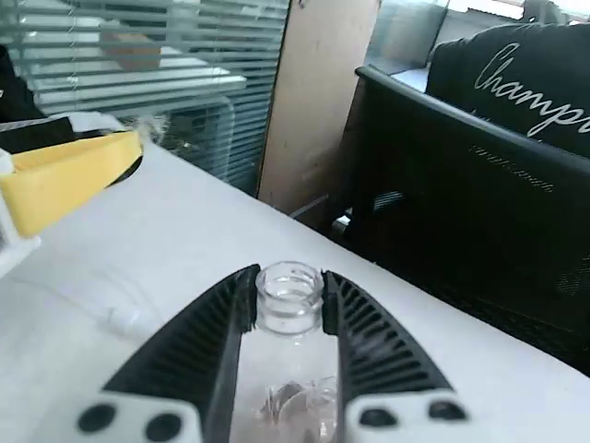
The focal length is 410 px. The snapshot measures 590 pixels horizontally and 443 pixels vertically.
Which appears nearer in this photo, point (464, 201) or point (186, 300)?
point (186, 300)

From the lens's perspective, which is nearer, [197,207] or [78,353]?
[78,353]

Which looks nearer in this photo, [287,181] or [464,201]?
[464,201]

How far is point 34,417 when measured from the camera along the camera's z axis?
0.278 metres

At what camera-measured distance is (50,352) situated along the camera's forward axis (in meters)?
0.321

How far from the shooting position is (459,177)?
0.528 m

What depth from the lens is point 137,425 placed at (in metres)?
0.071

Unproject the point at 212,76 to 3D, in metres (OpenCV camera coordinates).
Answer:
(-0.205, -0.327, 0.936)

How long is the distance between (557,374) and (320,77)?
979 millimetres

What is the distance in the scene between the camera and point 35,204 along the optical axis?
0.465 feet

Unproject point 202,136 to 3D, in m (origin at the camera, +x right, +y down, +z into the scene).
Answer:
(-0.243, -0.205, 0.994)

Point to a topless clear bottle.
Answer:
(288, 315)

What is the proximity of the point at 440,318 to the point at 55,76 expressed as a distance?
698 millimetres

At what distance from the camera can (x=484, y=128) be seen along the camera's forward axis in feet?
1.449

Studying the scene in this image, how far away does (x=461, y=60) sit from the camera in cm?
75.3

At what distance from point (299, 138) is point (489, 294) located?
0.771 meters

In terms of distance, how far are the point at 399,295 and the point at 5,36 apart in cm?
66.6

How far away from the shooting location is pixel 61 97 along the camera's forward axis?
28.06 inches
